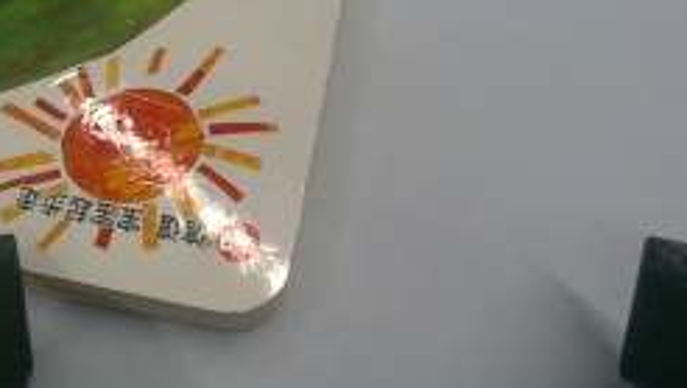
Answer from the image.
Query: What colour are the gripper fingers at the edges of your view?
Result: Very dark, nearly black
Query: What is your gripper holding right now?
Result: My gripper isn't holding anything; its jaws are open and apart.
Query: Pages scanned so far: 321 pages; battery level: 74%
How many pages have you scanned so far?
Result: I have scanned 321 pages so far.
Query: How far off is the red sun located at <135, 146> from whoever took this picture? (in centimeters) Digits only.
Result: 10.4
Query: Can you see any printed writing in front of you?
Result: Yes, there is some.
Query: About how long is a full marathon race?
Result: A full marathon is about 42.2 kilometres long.
